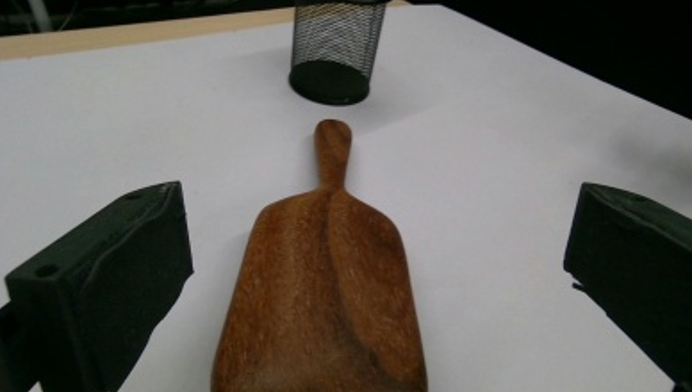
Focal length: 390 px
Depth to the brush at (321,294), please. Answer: Approx. 16.5 centimetres.
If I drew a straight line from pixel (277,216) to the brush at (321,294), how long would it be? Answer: Approx. 5.8 centimetres.
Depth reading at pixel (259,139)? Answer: Approx. 31.4 centimetres.
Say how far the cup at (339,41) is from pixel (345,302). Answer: Approx. 24.1 centimetres.
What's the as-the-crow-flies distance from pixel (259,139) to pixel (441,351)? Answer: Approx. 20.7 centimetres.
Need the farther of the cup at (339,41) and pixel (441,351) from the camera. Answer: The cup at (339,41).
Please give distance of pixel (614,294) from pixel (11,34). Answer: Approx. 218.7 centimetres.
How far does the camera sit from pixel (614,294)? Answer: Approx. 7.7 centimetres.
